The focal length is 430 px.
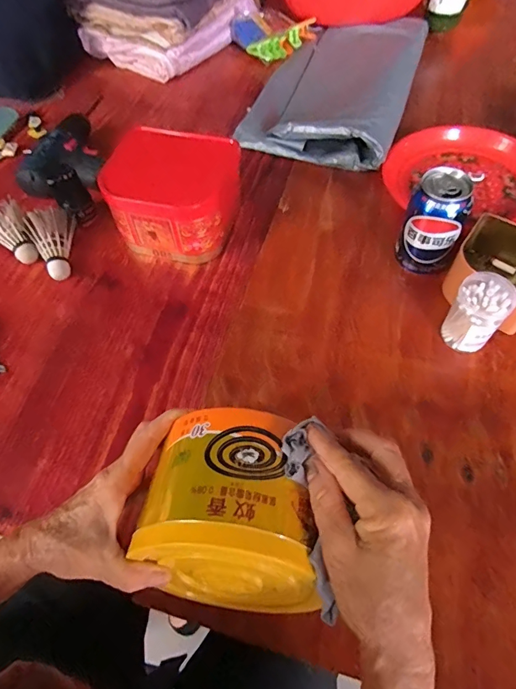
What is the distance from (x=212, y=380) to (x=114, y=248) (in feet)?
0.81

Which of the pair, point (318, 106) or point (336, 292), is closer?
point (336, 292)

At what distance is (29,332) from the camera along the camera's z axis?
520mm

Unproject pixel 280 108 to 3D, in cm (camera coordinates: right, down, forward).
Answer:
(3.8, -39.2, 71.3)

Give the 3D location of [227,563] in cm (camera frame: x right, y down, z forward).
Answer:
(-1.9, 14.0, 27.5)

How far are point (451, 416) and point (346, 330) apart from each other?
0.14m

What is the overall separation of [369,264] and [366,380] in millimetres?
169

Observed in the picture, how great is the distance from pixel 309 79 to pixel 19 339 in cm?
64.2

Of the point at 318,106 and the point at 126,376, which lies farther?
the point at 318,106

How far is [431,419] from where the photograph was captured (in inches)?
16.90

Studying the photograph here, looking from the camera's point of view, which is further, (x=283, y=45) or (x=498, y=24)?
(x=498, y=24)

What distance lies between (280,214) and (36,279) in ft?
1.11

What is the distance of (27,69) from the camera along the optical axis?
0.82m

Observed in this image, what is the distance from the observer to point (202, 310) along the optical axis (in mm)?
524

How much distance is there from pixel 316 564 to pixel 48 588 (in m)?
0.33

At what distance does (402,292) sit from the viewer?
52.2cm

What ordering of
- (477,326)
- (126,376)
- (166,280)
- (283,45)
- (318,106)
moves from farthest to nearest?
(283,45) > (318,106) > (166,280) > (126,376) > (477,326)

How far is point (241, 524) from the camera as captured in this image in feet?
0.83

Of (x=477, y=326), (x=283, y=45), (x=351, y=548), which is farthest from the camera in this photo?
(x=283, y=45)

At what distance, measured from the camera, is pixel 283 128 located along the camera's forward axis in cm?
63.3

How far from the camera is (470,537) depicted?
36.9 cm

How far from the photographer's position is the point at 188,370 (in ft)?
1.59

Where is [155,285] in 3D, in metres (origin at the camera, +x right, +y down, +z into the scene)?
(-0.131, -0.075, 0.550)
